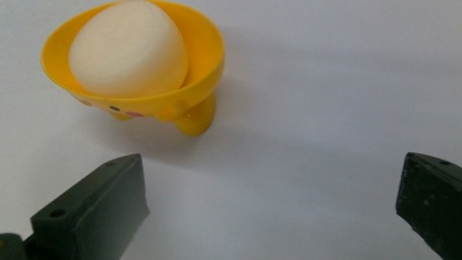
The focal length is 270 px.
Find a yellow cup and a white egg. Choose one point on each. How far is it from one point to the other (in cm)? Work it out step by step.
Yellow cup: at (184, 107), depth ~ 15.0 cm
White egg: at (128, 52), depth ~ 14.3 cm
Difference across the image ~ 4.1 cm
Depth difference = 15.0 - 14.3 = 0.7 cm
Total distance = sqrt(difference across the image**2 + depth difference**2) = sqrt(4.1**2 + 0.7**2) = 4.2 cm
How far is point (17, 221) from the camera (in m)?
0.189
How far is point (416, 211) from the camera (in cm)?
8.5
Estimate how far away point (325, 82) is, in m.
0.183
